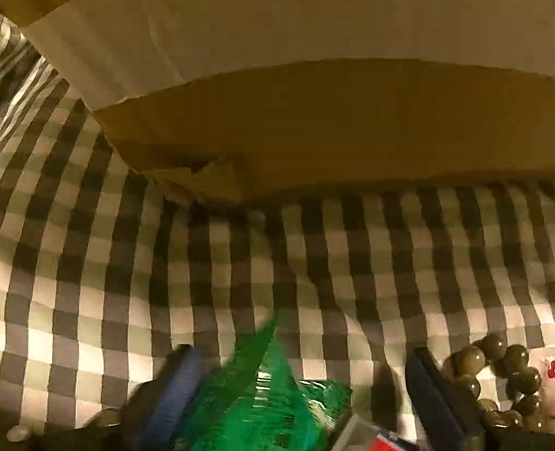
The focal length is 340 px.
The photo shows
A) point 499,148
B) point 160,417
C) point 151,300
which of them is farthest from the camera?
point 151,300

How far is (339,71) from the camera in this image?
0.07m

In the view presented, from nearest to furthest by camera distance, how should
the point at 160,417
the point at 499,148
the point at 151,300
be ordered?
the point at 160,417 → the point at 499,148 → the point at 151,300

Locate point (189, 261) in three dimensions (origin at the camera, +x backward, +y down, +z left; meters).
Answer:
(-0.126, 0.013, 0.034)

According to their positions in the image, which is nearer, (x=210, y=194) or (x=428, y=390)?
(x=428, y=390)

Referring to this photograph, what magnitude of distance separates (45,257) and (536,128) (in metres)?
0.17

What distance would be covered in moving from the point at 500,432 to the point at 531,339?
0.217 ft

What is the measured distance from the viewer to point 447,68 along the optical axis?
2.47 inches

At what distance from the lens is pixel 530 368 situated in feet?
0.29

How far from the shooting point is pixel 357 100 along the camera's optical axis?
0.245ft

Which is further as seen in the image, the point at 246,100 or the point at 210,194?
the point at 210,194

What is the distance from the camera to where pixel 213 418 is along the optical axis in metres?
0.07

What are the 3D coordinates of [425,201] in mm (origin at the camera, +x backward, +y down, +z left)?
(-134, -11, -63)

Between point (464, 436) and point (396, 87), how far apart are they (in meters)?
0.08

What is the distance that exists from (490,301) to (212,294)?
108 millimetres

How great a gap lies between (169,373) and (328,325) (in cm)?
5.8

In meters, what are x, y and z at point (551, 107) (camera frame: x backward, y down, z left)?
(-0.068, -0.037, -0.076)

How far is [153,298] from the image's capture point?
113mm

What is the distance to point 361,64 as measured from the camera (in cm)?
6.4

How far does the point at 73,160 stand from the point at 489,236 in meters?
0.18

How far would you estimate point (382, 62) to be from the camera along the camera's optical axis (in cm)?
6.3

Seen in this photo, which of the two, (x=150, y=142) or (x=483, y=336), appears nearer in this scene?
(x=150, y=142)

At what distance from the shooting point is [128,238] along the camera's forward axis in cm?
11.9
